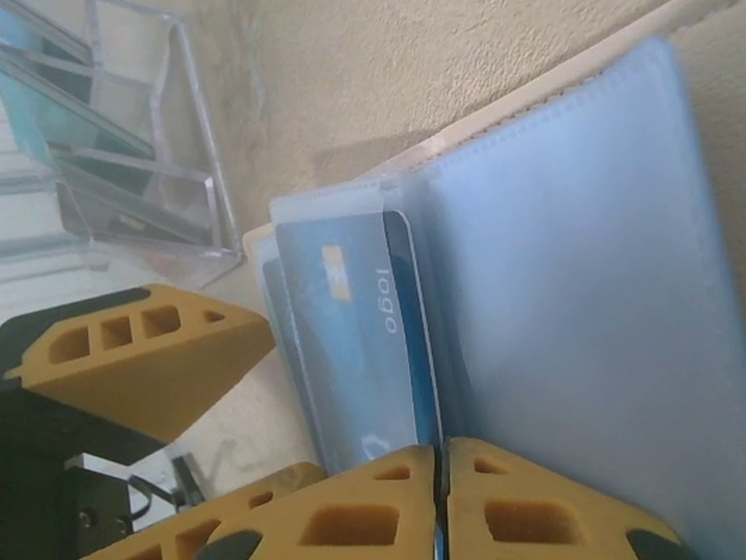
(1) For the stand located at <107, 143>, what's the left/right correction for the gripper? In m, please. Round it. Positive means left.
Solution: +0.12
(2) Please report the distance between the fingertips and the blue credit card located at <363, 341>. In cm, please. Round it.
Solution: 3
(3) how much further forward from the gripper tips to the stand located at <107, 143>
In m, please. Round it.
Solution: 0.12
